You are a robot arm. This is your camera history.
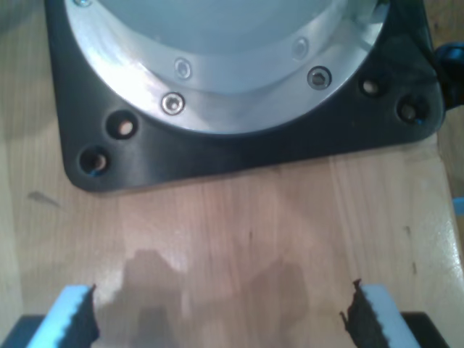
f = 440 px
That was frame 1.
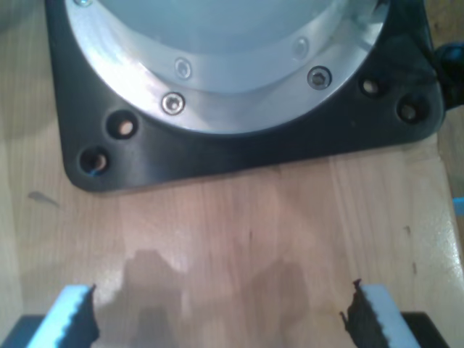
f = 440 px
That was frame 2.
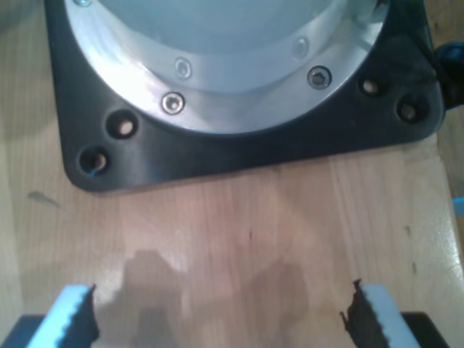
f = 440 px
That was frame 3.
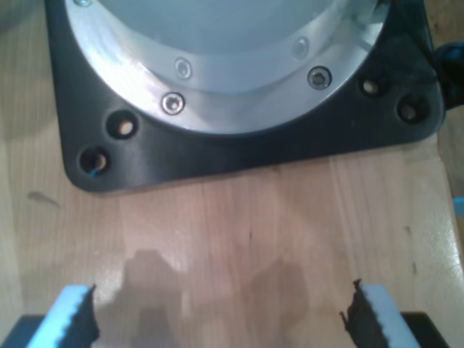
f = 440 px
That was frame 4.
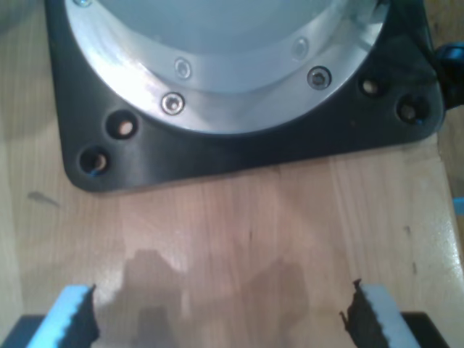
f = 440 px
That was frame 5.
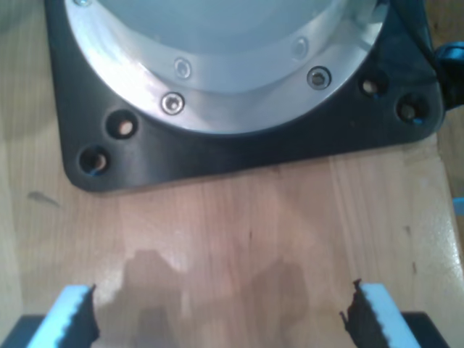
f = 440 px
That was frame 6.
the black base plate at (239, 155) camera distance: 158 mm
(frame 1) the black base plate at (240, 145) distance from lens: 157 mm
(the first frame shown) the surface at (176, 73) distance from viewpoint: 123 mm
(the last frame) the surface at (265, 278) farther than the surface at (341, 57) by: 30 mm
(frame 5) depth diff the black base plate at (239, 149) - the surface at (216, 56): 54 mm
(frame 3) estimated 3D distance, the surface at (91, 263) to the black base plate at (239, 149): 74 mm
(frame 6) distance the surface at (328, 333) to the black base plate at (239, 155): 75 mm
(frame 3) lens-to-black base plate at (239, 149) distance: 157 mm
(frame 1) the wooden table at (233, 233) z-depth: 172 mm
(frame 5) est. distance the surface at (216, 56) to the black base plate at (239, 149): 58 mm
